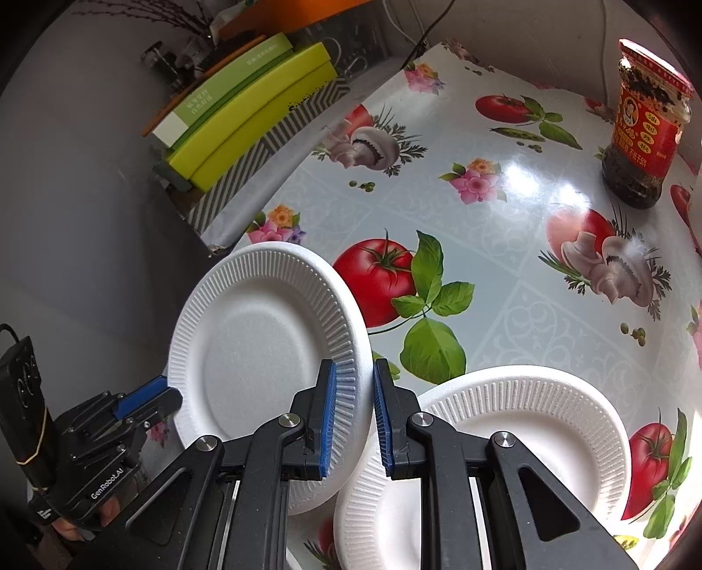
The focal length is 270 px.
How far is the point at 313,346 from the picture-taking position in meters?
0.14

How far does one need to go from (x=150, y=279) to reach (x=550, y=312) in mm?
1155

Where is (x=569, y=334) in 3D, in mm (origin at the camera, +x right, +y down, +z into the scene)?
(131, 22, 121)

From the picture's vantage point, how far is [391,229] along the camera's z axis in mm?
199

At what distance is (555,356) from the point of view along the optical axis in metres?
0.12

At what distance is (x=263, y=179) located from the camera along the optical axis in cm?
31.7

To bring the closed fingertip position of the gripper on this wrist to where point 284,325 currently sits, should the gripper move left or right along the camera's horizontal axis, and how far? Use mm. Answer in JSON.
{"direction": "left", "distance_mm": 40}

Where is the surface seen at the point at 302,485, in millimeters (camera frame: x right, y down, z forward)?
(-25, 98, 115)

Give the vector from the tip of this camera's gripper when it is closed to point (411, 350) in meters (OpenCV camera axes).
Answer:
(0.036, -0.005, 0.030)

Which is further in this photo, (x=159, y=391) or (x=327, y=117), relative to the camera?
(x=327, y=117)

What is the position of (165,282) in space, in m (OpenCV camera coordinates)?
(-0.743, -0.064, 0.901)

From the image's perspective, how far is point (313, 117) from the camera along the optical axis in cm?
33.7

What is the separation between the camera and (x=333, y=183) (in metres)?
0.24

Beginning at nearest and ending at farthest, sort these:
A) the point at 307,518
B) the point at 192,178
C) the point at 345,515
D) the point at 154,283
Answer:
1. the point at 345,515
2. the point at 307,518
3. the point at 192,178
4. the point at 154,283

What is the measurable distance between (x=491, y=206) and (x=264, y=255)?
0.539ft

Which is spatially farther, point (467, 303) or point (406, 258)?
point (406, 258)

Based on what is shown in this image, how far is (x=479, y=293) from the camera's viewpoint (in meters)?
0.15

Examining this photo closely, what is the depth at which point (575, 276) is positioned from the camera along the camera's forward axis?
0.427 feet

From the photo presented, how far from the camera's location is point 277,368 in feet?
0.50

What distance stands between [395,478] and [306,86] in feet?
1.43

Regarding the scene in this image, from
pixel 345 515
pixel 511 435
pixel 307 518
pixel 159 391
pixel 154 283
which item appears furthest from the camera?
pixel 154 283

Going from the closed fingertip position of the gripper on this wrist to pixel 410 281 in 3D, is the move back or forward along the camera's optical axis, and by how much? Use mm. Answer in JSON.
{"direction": "forward", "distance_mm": 47}

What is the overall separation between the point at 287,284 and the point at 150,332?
1148 mm

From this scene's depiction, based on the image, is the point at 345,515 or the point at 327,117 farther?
the point at 327,117

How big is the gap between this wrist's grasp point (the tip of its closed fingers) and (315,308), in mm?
39

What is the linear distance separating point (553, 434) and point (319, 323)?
0.15m

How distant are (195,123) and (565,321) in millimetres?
436
